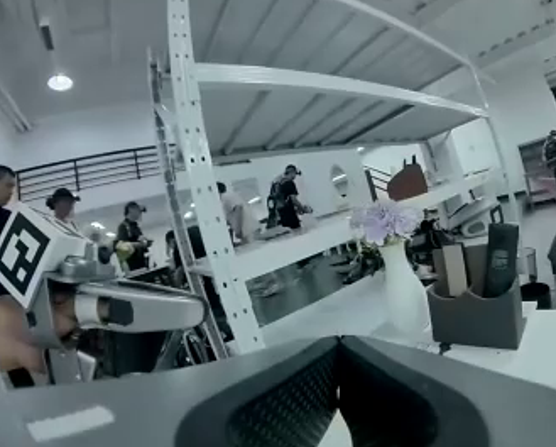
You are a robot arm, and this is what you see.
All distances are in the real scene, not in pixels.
[request] Between the point at (443, 346) and the point at (347, 175), what's the distance?
[reply] 4.03 m.
[request] Between the point at (403, 75) and the point at (414, 256), what's the distance?
[reply] 1.28 m.
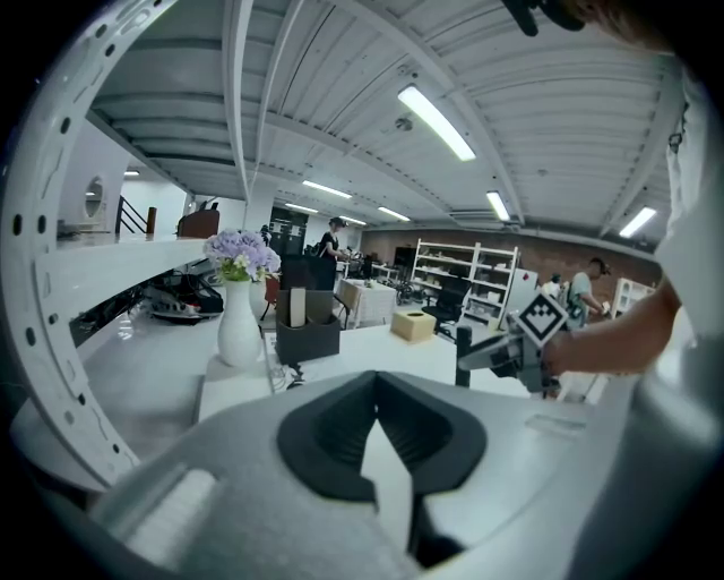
[request] Between the point at (332, 180) and the point at (396, 230), what's the distance?
[reply] 2.71 m.
[request] Between the point at (303, 372) and the point at (450, 216), what's the distance?
[reply] 4.98 m.
